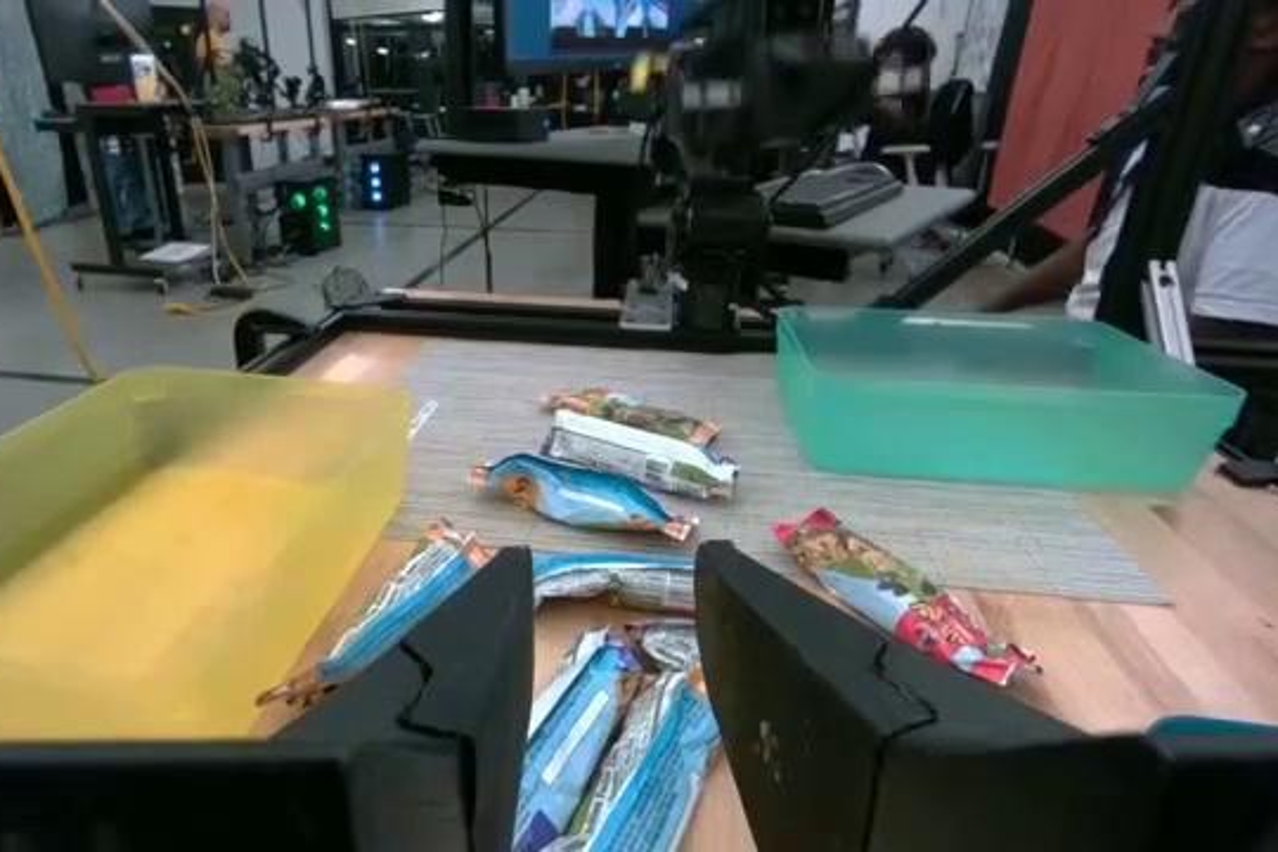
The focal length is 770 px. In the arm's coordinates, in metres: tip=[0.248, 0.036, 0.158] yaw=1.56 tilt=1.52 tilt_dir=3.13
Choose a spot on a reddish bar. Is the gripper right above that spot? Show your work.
Reddish bar: pixel (869, 571)
Spot straight below the gripper: below the picture
Offset right in the picture ≈ 0.152 m
Offset up in the picture ≈ 0.224 m
Picture right, in the arm's axes = (cos(yaw), sin(yaw)) = (cos(1.56), sin(1.56)) = (0.011, 1.000)
Picture up, in the arm's axes = (-sin(yaw), cos(yaw)) = (-1.000, 0.011)
Move = offset right × picture right + offset up × picture up = 0.152 × (0.011, 1.000) + 0.224 × (-1.000, 0.011) = (-0.222, 0.154) m
Target = tip + move = (0.248, 0.036) + (-0.222, 0.154) = (0.026, 0.190) m
Distance to move = √((-0.222)² + 0.154²) = 0.270 m
Lined up (within 0.02 m)? 0.270 ≥ 0.02, so no
